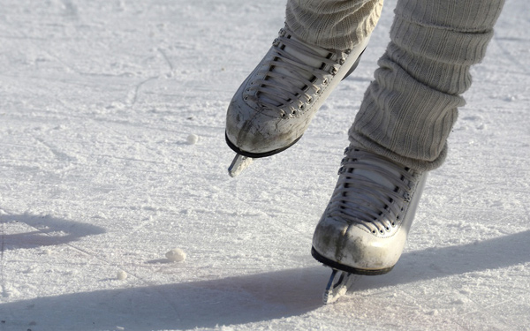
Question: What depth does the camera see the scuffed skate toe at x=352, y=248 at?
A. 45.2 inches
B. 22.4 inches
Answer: A.

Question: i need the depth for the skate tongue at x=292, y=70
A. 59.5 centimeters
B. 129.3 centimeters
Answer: B.

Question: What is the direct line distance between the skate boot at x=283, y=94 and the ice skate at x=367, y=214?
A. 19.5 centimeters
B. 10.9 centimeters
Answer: A.

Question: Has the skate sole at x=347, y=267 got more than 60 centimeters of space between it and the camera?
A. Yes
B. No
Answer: A.

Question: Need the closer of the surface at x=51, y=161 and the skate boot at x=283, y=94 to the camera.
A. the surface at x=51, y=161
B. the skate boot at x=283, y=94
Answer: B.

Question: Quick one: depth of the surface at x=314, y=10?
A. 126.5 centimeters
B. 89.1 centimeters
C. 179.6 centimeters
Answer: A.

